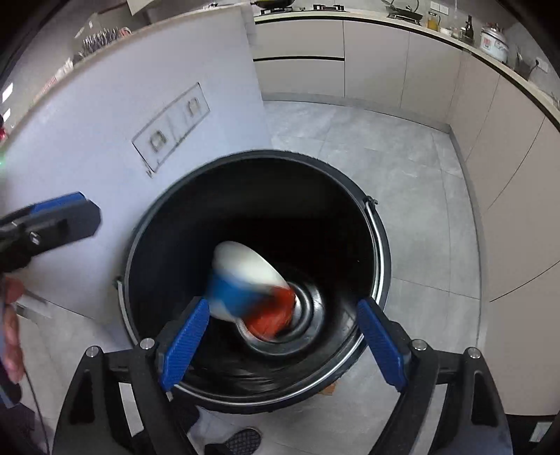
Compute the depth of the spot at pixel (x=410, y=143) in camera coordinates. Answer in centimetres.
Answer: Around 114.1 cm
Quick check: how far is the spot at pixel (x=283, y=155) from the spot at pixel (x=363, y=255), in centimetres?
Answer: Around 12.6 cm
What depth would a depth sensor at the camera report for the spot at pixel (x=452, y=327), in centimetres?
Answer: Around 63.1 cm
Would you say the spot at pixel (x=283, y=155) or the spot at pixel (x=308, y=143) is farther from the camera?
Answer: The spot at pixel (x=308, y=143)
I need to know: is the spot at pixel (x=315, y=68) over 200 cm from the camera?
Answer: Nope
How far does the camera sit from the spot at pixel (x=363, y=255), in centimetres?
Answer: Around 17.1 cm
